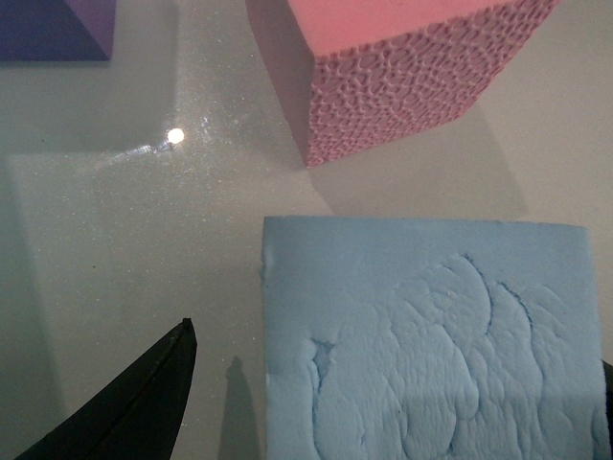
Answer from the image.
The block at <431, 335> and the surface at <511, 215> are 9.0 cm apart.
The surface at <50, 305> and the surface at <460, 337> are 12.2 cm apart.
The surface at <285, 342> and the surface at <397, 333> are 1.9 cm apart.
